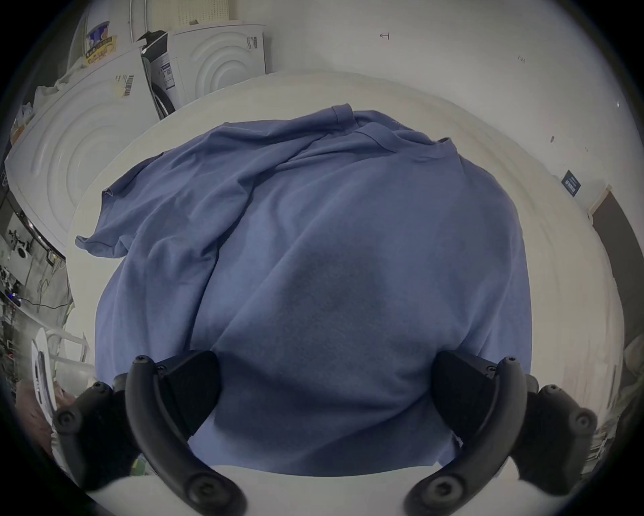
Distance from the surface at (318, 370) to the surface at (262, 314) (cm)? 4.0 centimeters
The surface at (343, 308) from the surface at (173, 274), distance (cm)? 11.6 centimeters
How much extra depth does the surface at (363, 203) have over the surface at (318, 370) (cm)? 4.4 centimeters
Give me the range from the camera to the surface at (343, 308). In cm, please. 10.0 centimeters
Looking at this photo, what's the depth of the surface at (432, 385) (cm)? 7.8 centimeters
